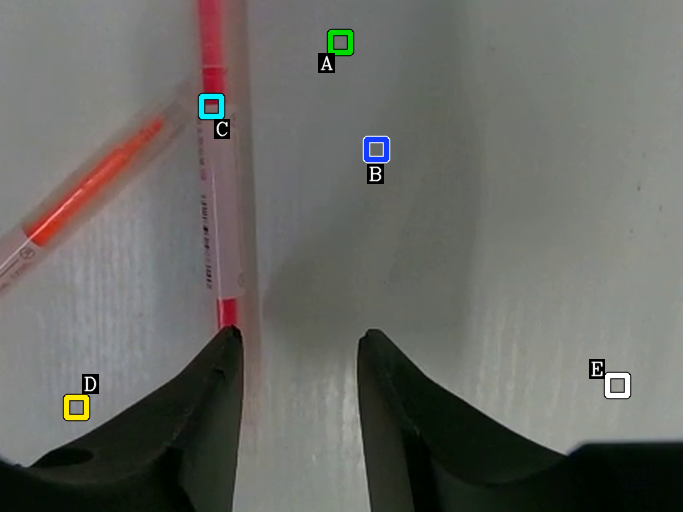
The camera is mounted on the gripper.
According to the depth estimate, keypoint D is 17 cm from the camera.
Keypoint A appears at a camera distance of 15 cm.
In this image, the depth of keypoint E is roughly 17 cm.
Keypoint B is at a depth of 15 cm.
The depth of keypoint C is 15 cm.
